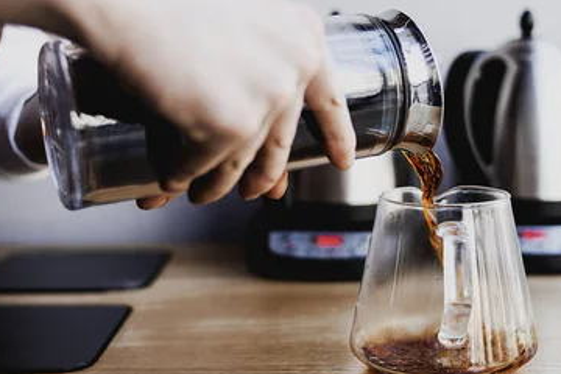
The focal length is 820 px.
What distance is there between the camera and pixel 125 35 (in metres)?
0.47

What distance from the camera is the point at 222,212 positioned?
1.26 m

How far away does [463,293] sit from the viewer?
639mm

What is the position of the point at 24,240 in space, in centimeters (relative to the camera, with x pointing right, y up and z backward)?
(-39, -8, -129)

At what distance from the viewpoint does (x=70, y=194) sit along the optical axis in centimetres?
58

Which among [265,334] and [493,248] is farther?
[265,334]

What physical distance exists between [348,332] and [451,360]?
170 mm

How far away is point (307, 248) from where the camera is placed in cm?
100

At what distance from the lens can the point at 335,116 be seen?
57cm

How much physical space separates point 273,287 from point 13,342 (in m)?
0.30

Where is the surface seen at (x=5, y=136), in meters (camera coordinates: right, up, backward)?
(-0.34, 0.06, -1.04)

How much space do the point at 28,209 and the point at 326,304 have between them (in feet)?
1.91

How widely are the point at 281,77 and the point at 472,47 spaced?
2.51ft

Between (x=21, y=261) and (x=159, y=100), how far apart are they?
0.75m

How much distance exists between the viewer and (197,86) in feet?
1.58

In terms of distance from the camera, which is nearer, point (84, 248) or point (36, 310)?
point (36, 310)

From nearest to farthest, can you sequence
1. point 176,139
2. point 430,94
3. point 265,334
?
point 176,139 → point 430,94 → point 265,334

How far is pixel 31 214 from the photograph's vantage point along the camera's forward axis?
4.22 ft

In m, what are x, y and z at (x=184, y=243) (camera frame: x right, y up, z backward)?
(-0.15, -0.09, -1.26)

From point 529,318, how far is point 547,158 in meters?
0.35

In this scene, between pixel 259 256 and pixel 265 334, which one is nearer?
pixel 265 334

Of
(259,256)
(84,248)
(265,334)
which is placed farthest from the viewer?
(84,248)

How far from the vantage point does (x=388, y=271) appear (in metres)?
0.68
